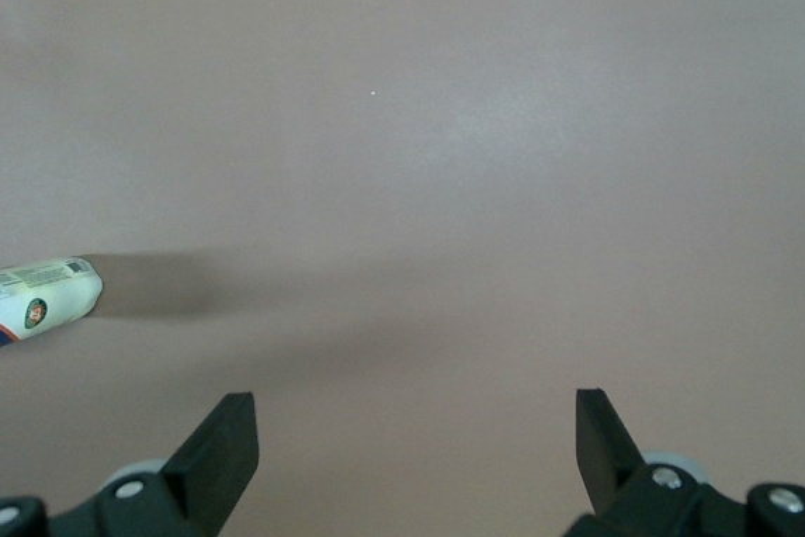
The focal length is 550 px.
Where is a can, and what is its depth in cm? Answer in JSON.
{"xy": [45, 298], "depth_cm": 52.8}
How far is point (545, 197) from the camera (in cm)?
65.7
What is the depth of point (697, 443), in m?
0.681
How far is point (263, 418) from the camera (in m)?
0.648
